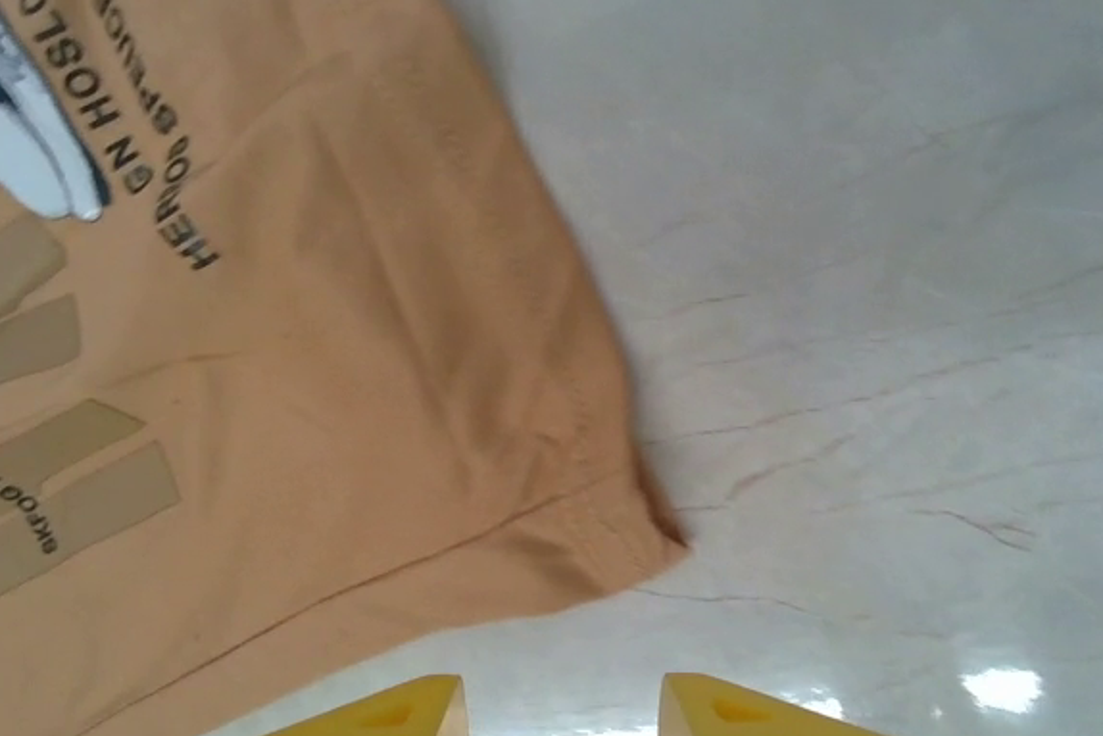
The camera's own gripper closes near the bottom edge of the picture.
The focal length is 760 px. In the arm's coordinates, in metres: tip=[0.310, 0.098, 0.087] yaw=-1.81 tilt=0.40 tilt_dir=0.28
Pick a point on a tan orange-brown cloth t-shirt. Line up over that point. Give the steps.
Tan orange-brown cloth t-shirt: at (285, 406)
Spot straight below the gripper: (629, 551)
Error right in the image ≈ -0.082 m
Error up in the image ≈ 0.032 m
Image right, in the arm's axes = (cos(yaw), sin(yaw)) = (cos(-1.81), sin(-1.81)) = (-0.237, -0.972)
Image up, in the arm's axes = (-sin(yaw), cos(yaw)) = (0.972, -0.237)
Move = error right * image right + error up * image up = -0.082 * (-0.237, -0.972) + 0.032 * (0.972, -0.237) = (0.051, 0.072) m
New position = tip + move = (0.310, 0.098) + (0.051, 0.072) = (0.361, 0.170) m
Distance to move = sqrt(0.051^2 + 0.072^2) = 0.088 m
Lined up already (within 0.02 m)? 0.088 >= 0.02, so no
